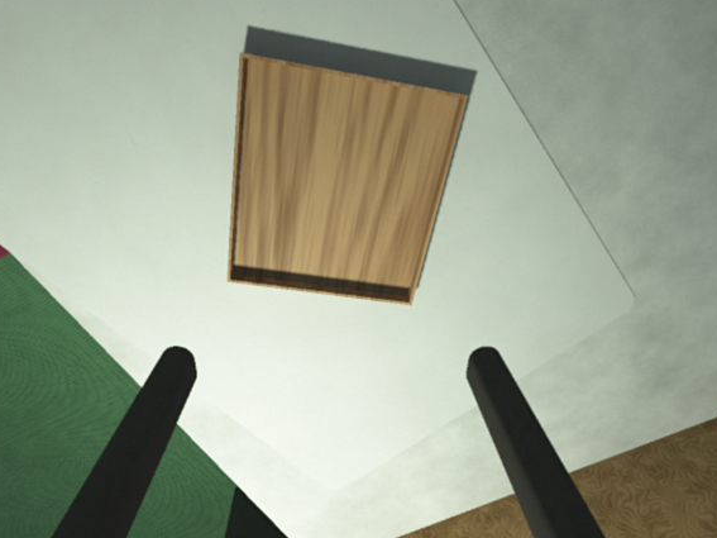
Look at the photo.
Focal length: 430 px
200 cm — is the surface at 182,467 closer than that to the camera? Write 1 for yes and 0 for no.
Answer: 1
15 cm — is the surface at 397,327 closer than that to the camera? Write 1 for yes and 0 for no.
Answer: 0
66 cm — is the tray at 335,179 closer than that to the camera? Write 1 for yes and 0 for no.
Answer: 1
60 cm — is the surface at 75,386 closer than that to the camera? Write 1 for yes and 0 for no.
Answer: 0
